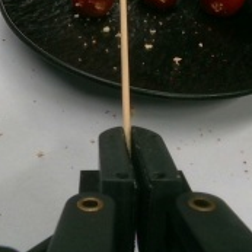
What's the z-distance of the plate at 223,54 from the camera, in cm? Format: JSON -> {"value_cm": 20.5}
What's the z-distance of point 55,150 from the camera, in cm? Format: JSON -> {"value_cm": 15.3}
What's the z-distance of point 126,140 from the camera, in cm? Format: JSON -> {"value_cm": 10.0}
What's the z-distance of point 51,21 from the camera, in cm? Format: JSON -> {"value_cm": 19.6}
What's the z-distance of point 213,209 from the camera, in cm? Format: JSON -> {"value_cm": 6.9}
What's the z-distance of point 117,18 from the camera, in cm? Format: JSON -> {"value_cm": 21.8}
